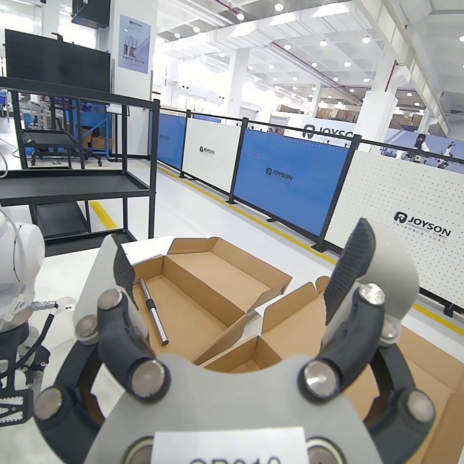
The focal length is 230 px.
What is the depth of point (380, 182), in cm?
166.9
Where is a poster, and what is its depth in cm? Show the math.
Position in the image: (135, 34)
Endpoints: (133, 70), (135, 20)
Span in pixels = √((135 - 133)² + (70 - 20)²) = 50 px
Real span ≈ 54.6 cm
Depth = focal length × real span / span in pixels = 230 × 54.6 / 50 = 251.2 cm
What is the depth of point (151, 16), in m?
2.511
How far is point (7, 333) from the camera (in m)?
0.268
